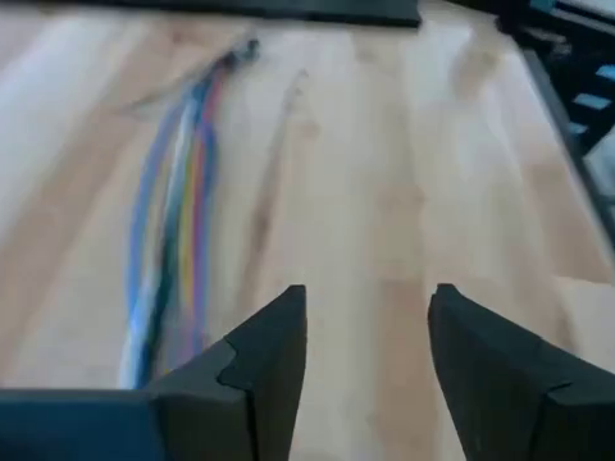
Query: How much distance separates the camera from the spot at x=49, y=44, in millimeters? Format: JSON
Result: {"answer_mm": 282}
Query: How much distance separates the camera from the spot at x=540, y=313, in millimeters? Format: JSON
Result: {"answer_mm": 227}
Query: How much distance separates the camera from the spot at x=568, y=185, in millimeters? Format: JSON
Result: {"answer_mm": 307}
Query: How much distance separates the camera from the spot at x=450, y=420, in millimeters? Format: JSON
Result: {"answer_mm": 180}
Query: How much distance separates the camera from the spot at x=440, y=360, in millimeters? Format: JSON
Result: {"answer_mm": 93}
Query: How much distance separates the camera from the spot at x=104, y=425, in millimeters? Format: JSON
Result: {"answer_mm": 36}
